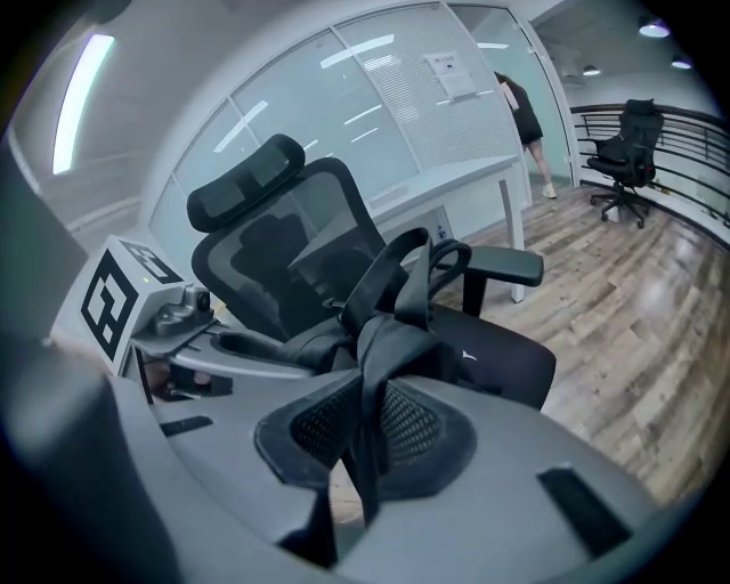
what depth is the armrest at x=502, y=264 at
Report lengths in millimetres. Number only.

280

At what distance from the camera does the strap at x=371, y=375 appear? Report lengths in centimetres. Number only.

9.7

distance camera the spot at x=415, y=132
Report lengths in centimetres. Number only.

109.3

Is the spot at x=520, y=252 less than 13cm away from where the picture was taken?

no

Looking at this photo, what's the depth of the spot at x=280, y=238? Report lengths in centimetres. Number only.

42.6

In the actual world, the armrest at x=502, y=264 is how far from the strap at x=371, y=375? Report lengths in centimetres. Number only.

32.8

